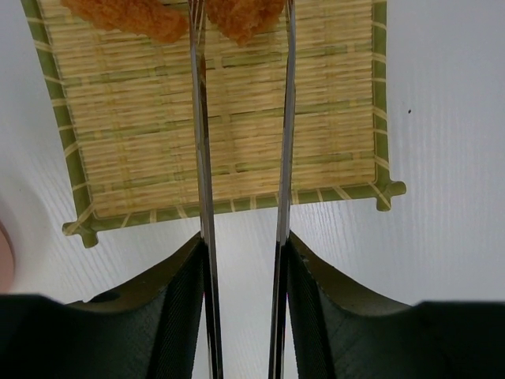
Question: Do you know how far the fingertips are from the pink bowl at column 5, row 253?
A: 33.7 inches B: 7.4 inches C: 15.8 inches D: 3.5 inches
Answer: B

